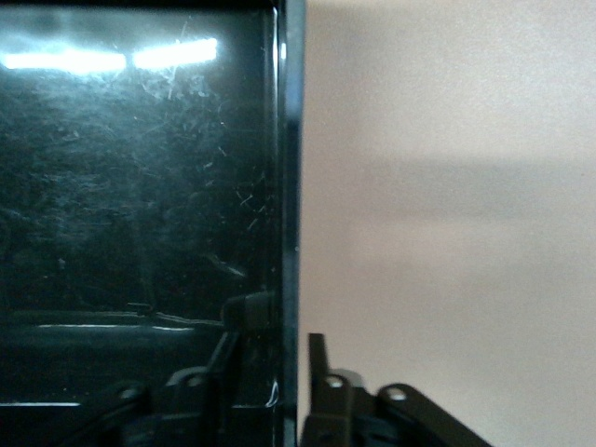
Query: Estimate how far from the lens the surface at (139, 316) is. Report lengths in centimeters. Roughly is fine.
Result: 20cm
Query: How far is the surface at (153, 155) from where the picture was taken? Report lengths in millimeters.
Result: 172mm
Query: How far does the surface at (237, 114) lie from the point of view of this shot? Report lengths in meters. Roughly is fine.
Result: 0.17m
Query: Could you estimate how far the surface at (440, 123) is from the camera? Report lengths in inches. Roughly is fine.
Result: 7in
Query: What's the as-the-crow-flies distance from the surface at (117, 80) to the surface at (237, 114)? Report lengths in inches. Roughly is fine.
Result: 2in
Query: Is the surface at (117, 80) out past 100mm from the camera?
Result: yes
